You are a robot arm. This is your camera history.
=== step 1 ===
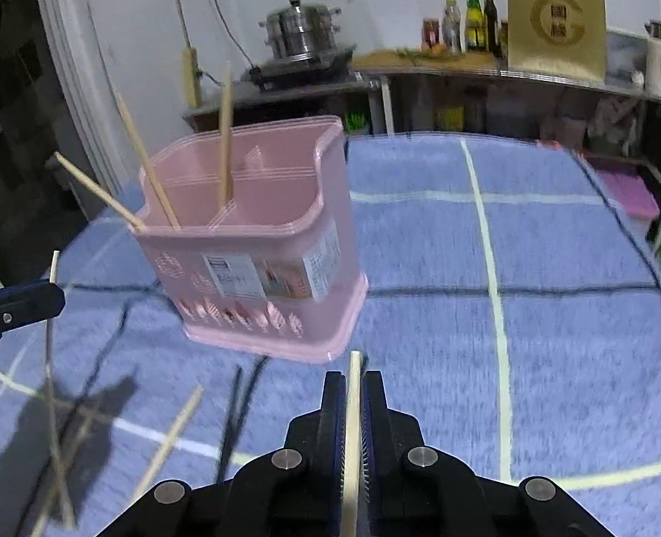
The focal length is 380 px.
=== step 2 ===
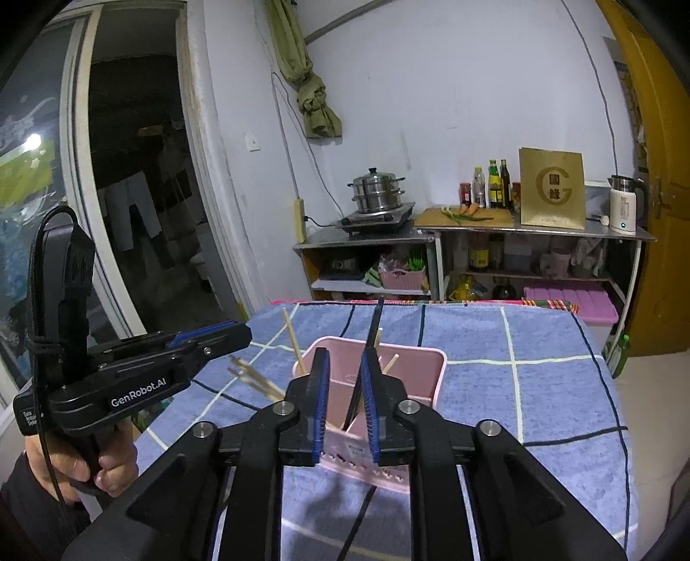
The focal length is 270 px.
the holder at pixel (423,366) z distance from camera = 25.3 centimetres
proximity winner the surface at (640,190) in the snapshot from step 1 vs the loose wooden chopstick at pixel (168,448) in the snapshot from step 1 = The loose wooden chopstick at pixel (168,448) in the snapshot from step 1
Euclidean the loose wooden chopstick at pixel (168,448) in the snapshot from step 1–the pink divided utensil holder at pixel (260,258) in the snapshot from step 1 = 14.8 centimetres
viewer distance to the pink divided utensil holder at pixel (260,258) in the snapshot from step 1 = 21.7 centimetres
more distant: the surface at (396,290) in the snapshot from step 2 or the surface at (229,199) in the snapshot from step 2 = The surface at (396,290) in the snapshot from step 2
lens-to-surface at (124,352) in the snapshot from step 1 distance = 30.0 centimetres
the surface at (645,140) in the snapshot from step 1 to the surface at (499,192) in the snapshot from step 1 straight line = 130.3 centimetres
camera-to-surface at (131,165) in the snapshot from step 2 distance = 188.5 centimetres
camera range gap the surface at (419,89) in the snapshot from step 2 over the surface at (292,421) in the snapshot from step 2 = 105.9 centimetres
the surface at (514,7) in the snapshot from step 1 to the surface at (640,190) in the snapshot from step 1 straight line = 79.8 centimetres
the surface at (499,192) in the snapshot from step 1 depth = 39.2 centimetres
